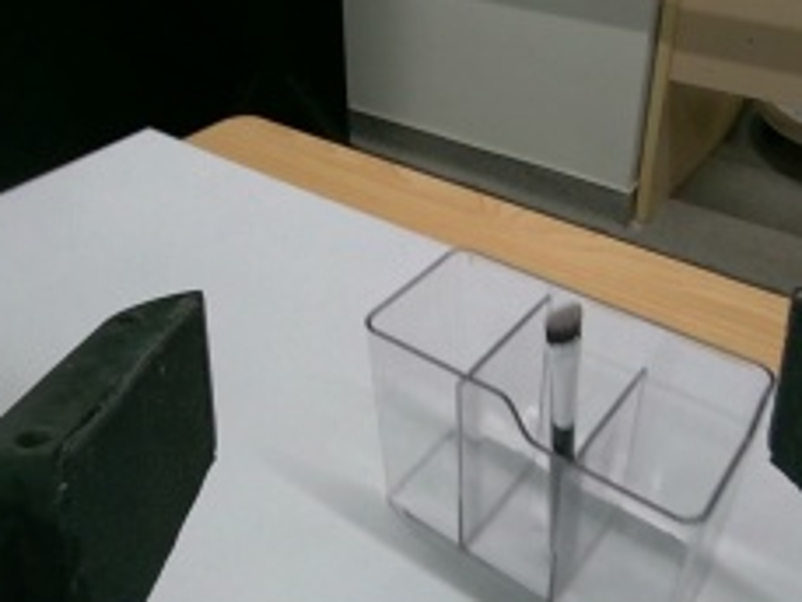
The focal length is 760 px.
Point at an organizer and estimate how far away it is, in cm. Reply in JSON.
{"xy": [593, 523], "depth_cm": 24.3}
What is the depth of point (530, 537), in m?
0.271
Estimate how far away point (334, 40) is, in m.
1.620
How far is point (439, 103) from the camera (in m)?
1.778
